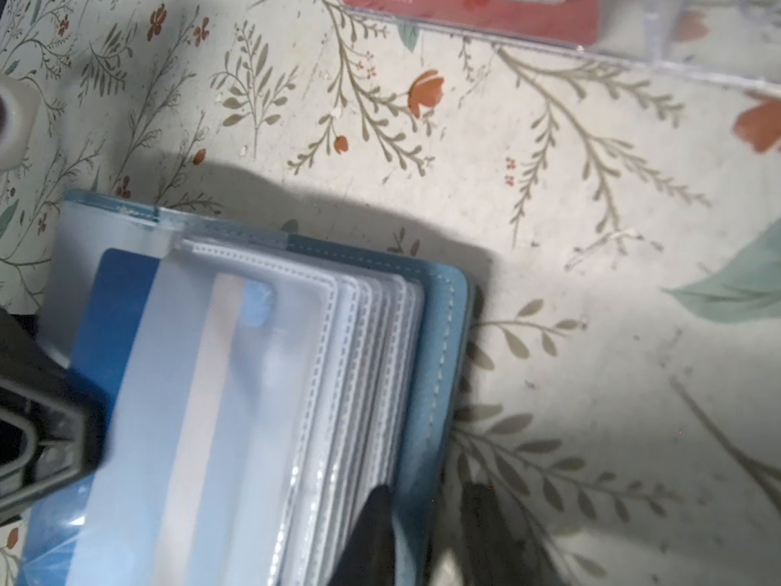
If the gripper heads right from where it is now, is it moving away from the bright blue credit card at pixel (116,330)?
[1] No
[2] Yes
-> 2
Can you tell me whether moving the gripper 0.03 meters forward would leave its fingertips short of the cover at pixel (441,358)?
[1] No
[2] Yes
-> 1
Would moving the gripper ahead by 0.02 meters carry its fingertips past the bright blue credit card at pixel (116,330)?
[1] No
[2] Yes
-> 1
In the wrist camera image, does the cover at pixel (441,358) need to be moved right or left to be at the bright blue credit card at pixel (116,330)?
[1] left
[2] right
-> 1
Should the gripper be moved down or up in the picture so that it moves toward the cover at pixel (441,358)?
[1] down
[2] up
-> 2
